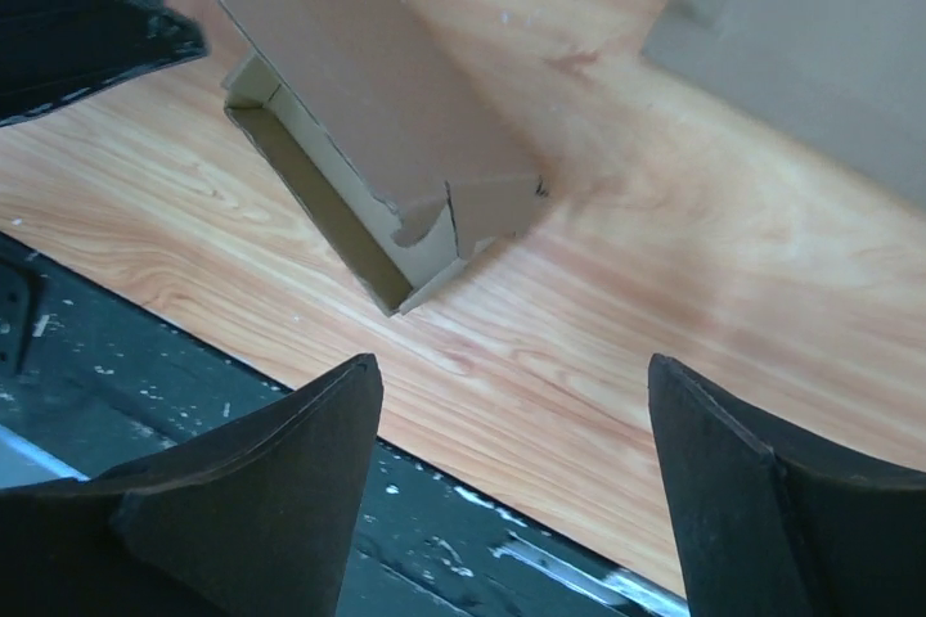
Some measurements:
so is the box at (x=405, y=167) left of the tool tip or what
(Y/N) Y
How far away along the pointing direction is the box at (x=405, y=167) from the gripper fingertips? 7.2 cm
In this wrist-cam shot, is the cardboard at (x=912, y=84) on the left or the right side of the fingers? right
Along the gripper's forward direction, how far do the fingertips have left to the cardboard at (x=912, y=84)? 11.3 cm
